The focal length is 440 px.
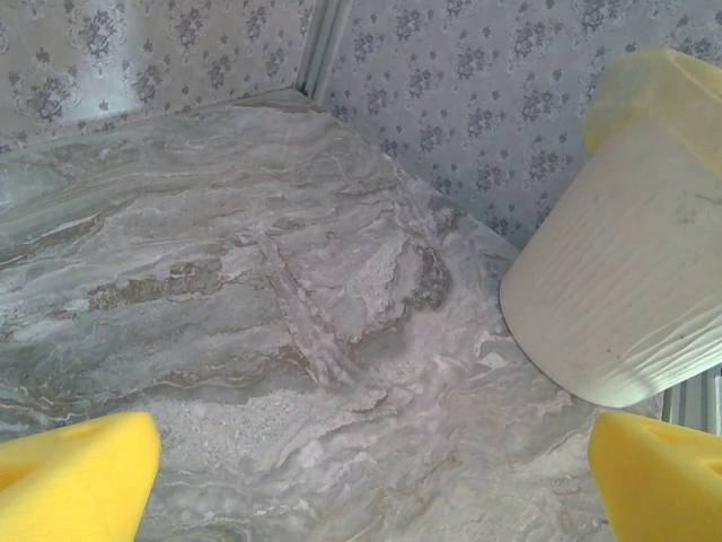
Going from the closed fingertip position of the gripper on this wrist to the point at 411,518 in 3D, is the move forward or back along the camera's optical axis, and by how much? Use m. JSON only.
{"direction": "forward", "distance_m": 0.247}

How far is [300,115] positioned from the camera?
0.69 meters

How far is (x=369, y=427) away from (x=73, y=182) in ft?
1.25

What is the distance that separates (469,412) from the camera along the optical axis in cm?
42.8

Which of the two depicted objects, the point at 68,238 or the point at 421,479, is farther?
the point at 68,238

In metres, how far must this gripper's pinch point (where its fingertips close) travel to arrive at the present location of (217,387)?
0.29

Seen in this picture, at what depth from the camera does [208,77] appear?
0.62 m

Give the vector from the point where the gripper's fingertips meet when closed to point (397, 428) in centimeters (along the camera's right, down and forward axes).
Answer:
(2.6, 10.3, 29.6)

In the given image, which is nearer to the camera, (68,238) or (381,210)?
(68,238)

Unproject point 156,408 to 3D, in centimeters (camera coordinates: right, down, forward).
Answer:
(-15.7, 10.2, 32.9)

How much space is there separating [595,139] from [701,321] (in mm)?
197

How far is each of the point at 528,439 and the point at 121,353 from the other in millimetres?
375

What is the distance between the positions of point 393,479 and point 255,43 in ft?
2.01

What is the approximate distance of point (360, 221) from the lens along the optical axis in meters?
0.57

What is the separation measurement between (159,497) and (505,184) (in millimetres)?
614

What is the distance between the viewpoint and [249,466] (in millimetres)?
325

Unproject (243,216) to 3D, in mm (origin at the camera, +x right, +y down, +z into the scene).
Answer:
(-139, -62, 497)

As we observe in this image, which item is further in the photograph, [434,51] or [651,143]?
[434,51]

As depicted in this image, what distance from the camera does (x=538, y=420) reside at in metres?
0.45

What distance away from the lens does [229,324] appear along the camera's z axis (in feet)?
1.31

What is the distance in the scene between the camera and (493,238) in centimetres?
65.1

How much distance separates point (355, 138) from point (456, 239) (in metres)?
0.24

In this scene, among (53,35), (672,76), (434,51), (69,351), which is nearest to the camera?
(69,351)

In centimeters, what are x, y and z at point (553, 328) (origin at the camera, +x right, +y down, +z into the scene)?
(20.3, 6.1, 47.8)

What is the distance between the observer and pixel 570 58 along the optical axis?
0.57 m

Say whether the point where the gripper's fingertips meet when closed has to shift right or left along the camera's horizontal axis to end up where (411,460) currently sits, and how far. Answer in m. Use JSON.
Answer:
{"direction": "right", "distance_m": 0.036}

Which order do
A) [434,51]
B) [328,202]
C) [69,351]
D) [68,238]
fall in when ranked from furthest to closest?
1. [434,51]
2. [328,202]
3. [68,238]
4. [69,351]
